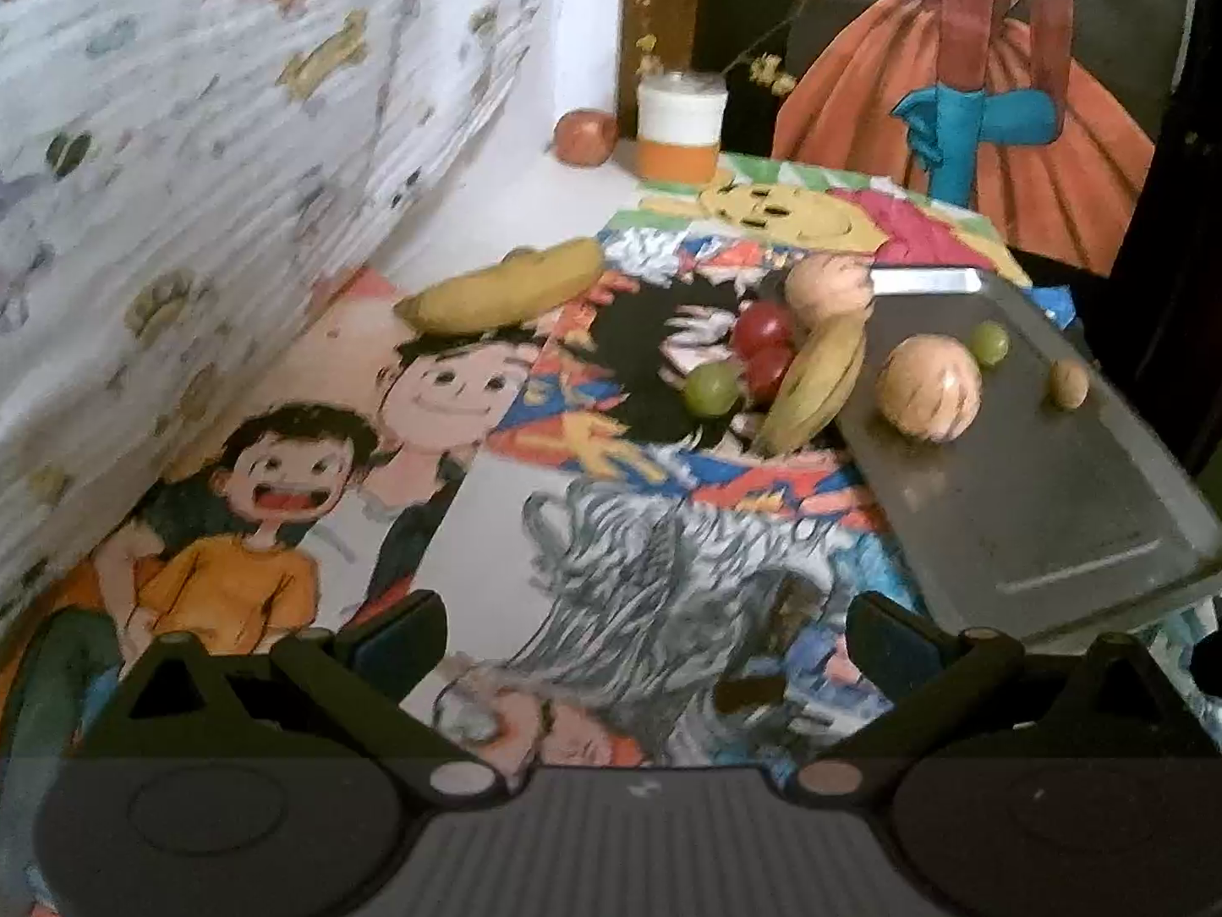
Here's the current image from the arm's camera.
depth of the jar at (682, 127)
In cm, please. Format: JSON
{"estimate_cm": 51.9}
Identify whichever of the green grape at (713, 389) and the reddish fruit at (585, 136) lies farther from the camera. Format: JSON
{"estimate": "reddish fruit"}
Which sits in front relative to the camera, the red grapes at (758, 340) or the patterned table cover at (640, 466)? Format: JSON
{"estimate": "patterned table cover"}
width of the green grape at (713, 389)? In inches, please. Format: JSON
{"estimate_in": 1.1}
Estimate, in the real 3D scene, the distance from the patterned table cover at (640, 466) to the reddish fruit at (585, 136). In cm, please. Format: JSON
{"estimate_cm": 43.5}
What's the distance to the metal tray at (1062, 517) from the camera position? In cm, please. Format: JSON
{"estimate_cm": 25.5}
